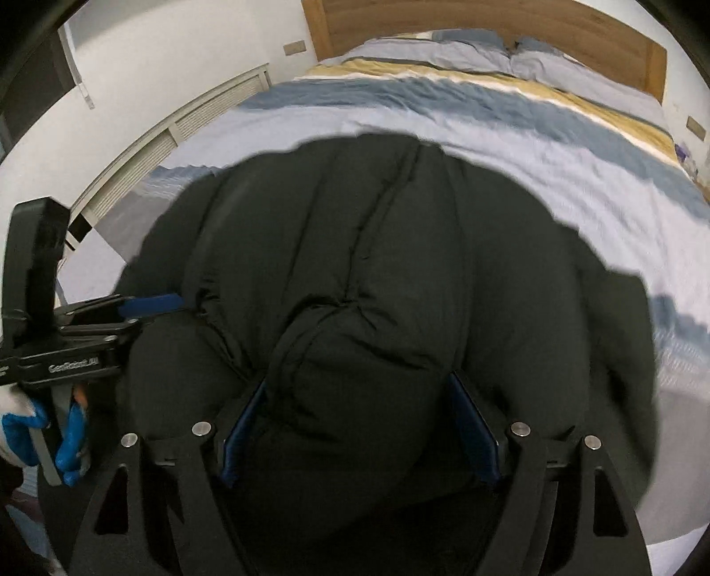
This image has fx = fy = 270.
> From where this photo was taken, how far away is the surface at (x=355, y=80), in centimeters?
About 67.4 centimeters from the camera.
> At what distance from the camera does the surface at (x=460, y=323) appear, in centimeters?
It's roughly 10.4 centimeters from the lens.
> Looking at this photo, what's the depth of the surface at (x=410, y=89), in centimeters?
About 53.6 centimeters.
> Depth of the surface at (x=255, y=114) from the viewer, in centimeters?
Its depth is about 61.4 centimeters.
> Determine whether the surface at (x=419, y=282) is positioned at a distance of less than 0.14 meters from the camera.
Yep
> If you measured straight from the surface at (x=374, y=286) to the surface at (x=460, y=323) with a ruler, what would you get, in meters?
0.038 meters
